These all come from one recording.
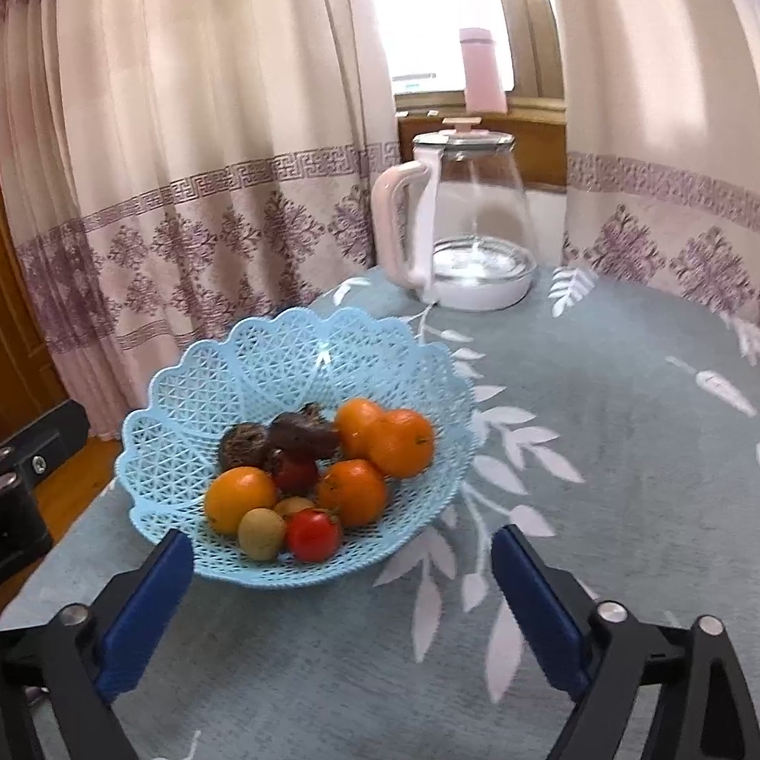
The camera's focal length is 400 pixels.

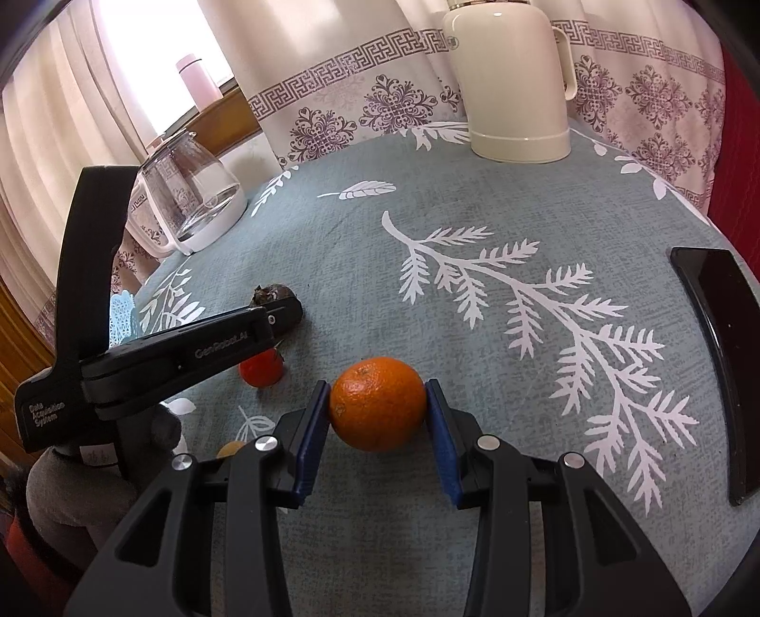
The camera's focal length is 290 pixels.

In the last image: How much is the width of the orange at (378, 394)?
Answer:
1.5 inches.
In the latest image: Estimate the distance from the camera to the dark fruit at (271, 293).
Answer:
7.8 inches.
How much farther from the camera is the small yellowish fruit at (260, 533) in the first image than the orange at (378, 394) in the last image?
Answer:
3.6 inches.
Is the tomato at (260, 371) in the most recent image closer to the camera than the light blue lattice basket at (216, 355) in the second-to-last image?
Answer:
Yes.
